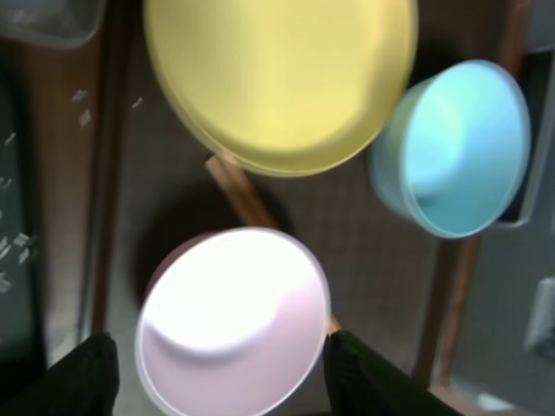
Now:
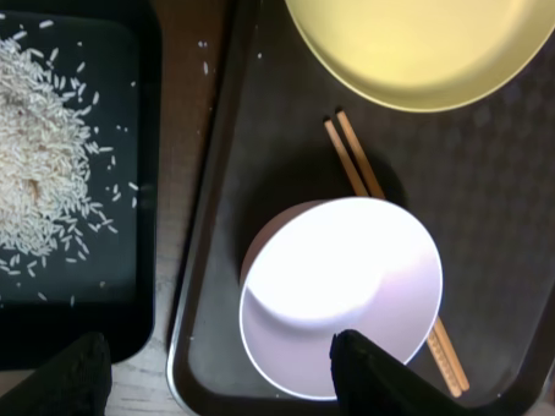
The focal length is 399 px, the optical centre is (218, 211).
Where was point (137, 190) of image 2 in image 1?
[28, 240]
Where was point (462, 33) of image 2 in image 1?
[322, 73]
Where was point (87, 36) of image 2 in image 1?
out of view
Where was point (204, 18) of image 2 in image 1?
[80, 71]
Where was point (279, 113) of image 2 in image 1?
[163, 154]
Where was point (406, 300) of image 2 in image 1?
[299, 317]
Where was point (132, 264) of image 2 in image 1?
[28, 316]
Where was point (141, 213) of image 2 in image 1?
[32, 265]
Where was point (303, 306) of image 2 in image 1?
[209, 334]
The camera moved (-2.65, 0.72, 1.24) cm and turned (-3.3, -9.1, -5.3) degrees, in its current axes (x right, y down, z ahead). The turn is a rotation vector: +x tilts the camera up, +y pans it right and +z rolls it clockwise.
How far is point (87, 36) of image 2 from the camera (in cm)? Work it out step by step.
In image 1: out of view, so can't triangulate
Estimated depth: about 20.5 cm
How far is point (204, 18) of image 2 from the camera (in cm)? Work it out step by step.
In image 1: (80, 71)
Lens distortion: small
Without the rotation = (80, 71) rotated by (3.3, 9.1, 5.3) degrees = (160, 41)
Parallax in x = 160 - 204 = -44 px
Pixels from centre = 160 - 218 = -58 px
Depth = (focal length * move right - pixels from centre * move ahead) / parallax = (399 * (-2.65) - (-58) * 1.24) / (-44) = (-1057.35 - (-71.92)) / (-44) = -985.43 / (-44) = 22.4 cm
